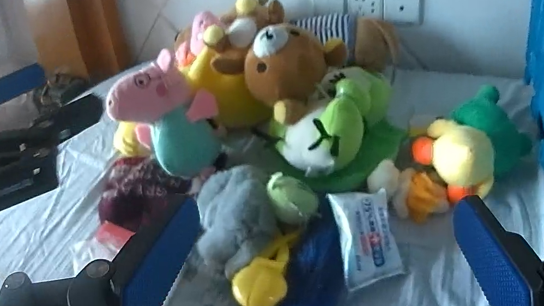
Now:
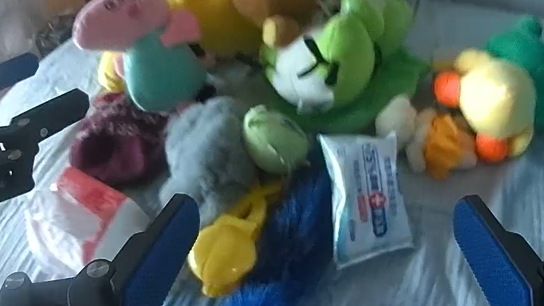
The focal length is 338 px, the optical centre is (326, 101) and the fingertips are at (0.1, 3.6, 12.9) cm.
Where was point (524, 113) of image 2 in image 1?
[484, 166]
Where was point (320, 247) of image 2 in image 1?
[334, 277]
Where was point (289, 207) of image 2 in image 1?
[308, 249]
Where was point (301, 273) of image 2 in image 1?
[322, 297]
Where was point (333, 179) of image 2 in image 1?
[340, 226]
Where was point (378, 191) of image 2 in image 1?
[376, 232]
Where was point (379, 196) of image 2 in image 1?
[376, 236]
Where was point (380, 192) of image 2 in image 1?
[377, 233]
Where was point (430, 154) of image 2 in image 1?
[412, 203]
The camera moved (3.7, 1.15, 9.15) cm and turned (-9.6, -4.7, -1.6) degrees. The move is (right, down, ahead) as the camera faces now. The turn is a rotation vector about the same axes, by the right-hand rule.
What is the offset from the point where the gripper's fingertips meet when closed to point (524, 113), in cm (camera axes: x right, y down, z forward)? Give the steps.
Match in image 1: (484, 166)
Lens distortion: too large to triangulate
Depth by eye ≈ 27.9 cm
Right of the camera ≈ 18.6 cm
Down from the camera ≈ 1.1 cm
From the fingertips = (right, down, depth) − fingertips = (18.6, 1.1, 27.9) − (0.1, 3.6, 12.9) = (18.5, -2.5, 15.0) cm
Is that point where the fingertips would close? no
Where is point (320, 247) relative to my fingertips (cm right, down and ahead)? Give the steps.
Match in image 1: (334, 277)
Lens distortion: noticeable, but triangulation still works here
Without the rotation = (334, 277) rotated by (9.6, 4.7, 1.6) degrees = (357, 211)
Shift in x = 357 − 320 = 37 px
Pixels from centre = 357 − 326 = 31 px
Depth = (focal length × move right − pixels from centre × move ahead) ÷ shift = (338 × 3.7 − 31 × 9.15) ÷ 37 = (1250.6 − 283.65) ÷ 37 = 966.95 ÷ 37 = 26.1 cm
Right of the camera ≈ -0.5 cm
Down from the camera ≈ 12.0 cm
From the fingertips = (right, down, depth) − fingertips = (-0.5, 12.0, 26.1) − (0.1, 3.6, 12.9) = (-0.6, 8.4, 13.2) cm
Is that point where the fingertips would close? no
